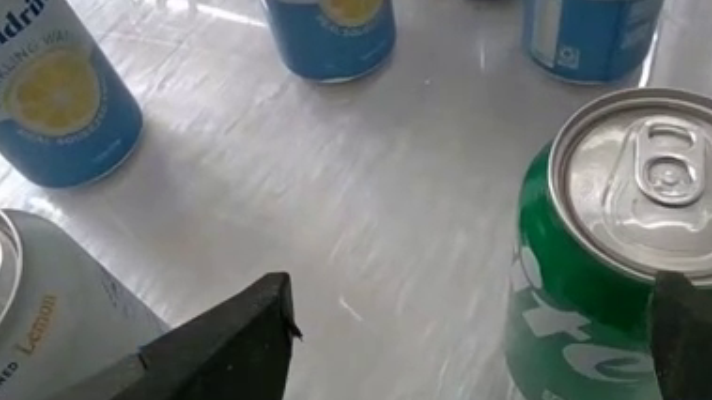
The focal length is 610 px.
Prompt: How far must I push the gripper forward so the fingertips line up with the green can seen at (x=637, y=280)?
Response: 0.8 inches.

Prompt: Is the green can seen at (x=637, y=280) located on the left relative to the gripper in this image?
Response: Nope

